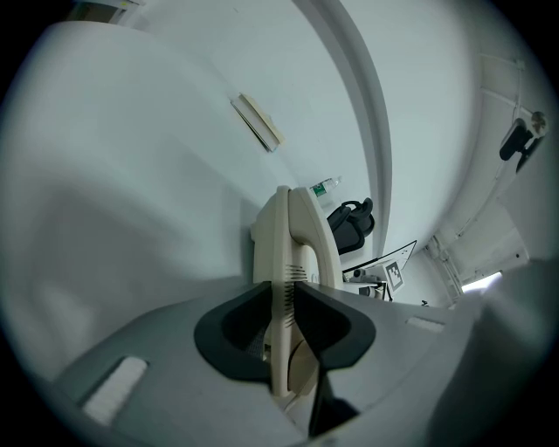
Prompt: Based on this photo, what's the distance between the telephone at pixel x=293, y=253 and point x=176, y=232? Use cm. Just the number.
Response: 9.9

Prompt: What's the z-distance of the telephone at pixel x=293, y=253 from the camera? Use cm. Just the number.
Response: 11.5

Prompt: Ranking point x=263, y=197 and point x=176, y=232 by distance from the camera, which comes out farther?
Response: point x=263, y=197

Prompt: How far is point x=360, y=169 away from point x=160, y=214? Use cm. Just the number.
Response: 130.2

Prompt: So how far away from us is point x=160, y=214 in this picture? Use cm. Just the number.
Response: 8.0

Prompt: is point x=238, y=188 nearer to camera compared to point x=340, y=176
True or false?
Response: true

